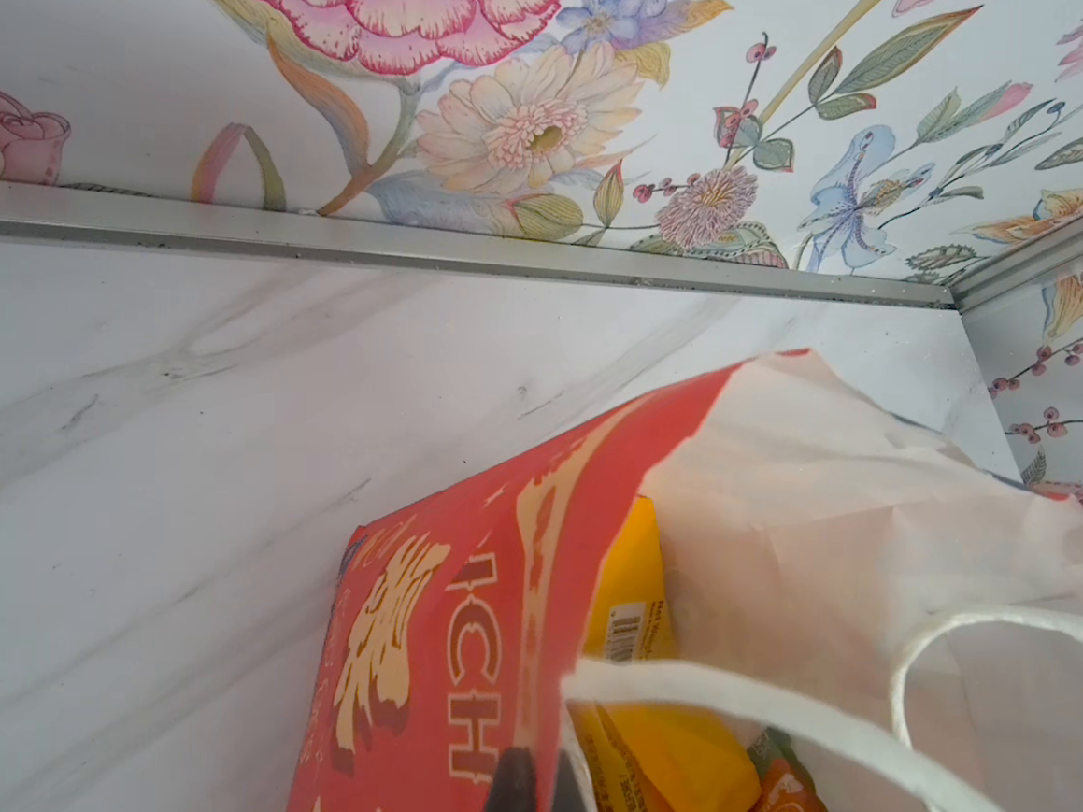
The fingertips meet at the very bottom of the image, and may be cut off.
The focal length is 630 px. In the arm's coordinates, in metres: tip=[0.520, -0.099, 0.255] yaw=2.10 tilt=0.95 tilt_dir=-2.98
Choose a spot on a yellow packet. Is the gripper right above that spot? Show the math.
Yellow packet: pixel (677, 786)
Spot straight below the gripper: (291, 742)
Gap right in the image: about 0.107 m
Gap up in the image: about -0.011 m
Image right, in the arm's axes = (cos(yaw), sin(yaw)) = (cos(2.10), sin(2.10)) = (-0.505, 0.863)
Image up, in the arm's axes = (-sin(yaw), cos(yaw)) = (-0.863, -0.505)
Move = gap right * image right + gap up * image up = 0.107 * (-0.505, 0.863) + (-0.011) * (-0.863, -0.505) = (-0.045, 0.098) m
New position = tip + move = (0.520, -0.099) + (-0.045, 0.098) = (0.475, -0.001) m
Distance to move = sqrt((-0.045)^2 + 0.098^2) = 0.108 m
Lined up (within 0.02 m)? 0.108 >= 0.02, so no
